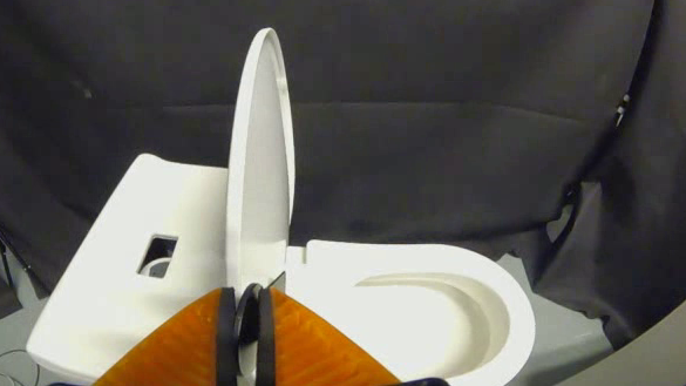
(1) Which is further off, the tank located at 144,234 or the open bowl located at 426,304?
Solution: open bowl
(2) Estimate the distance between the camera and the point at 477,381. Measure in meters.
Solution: 0.511
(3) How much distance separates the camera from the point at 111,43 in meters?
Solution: 0.556
